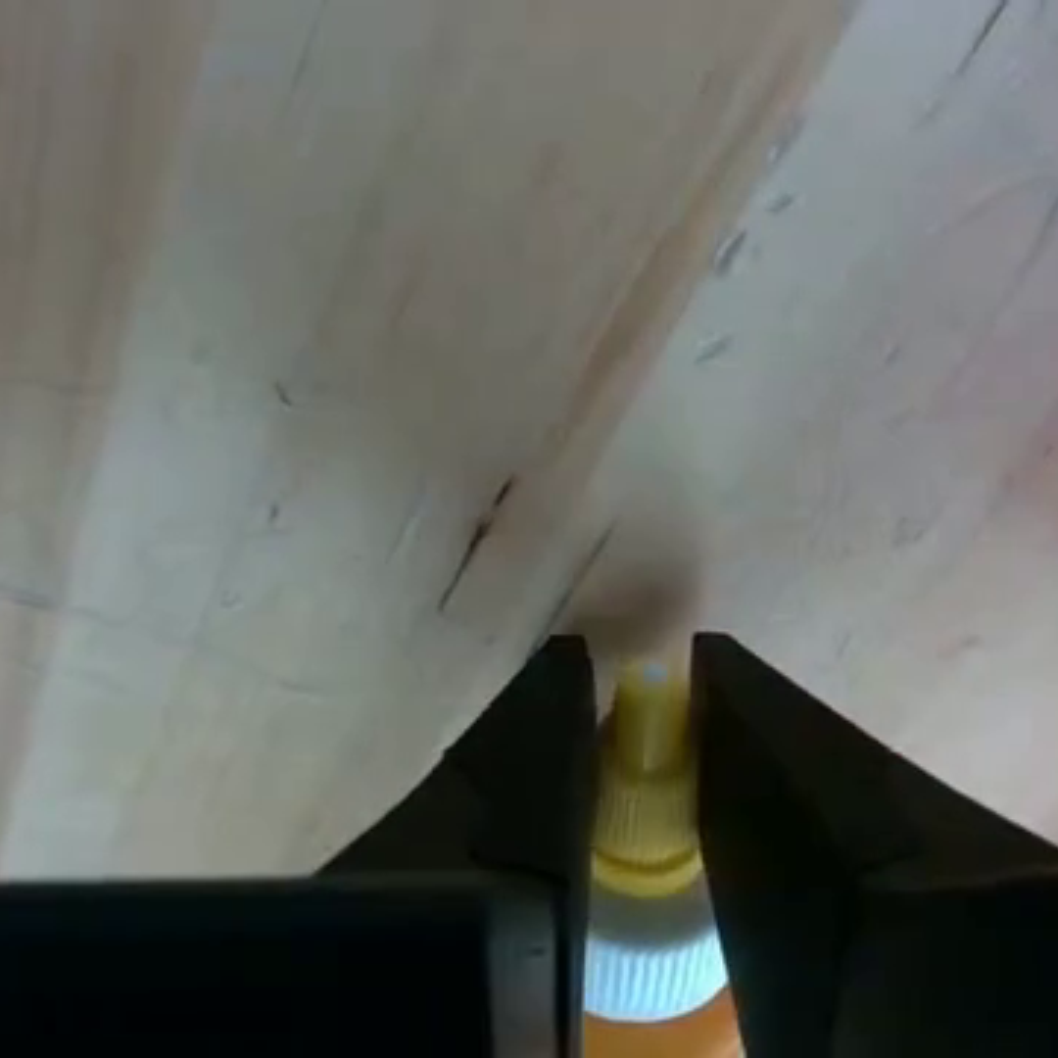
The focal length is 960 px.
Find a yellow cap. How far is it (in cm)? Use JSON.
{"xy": [648, 862], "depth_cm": 9.6}
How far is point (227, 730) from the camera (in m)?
0.11
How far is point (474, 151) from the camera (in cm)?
7.5
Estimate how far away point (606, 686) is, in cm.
11.2
